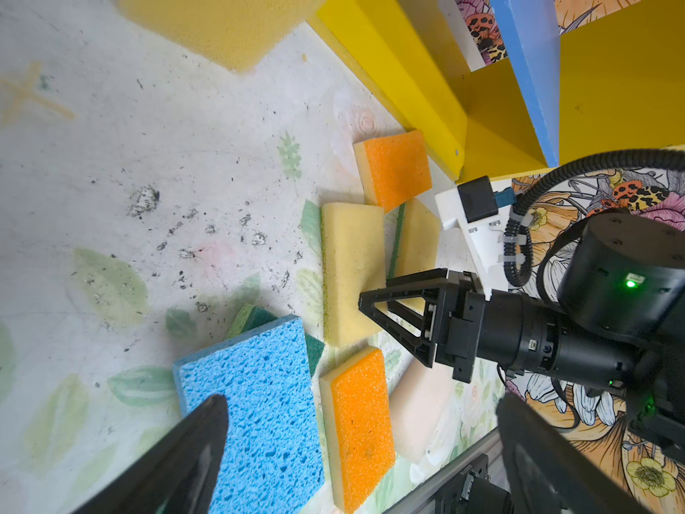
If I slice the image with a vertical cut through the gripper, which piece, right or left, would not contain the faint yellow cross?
right

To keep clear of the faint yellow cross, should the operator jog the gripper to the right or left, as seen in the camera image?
right

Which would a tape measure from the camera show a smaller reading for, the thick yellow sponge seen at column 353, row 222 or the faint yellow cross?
the faint yellow cross

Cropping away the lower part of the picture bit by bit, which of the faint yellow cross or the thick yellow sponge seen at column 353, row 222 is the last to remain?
the faint yellow cross

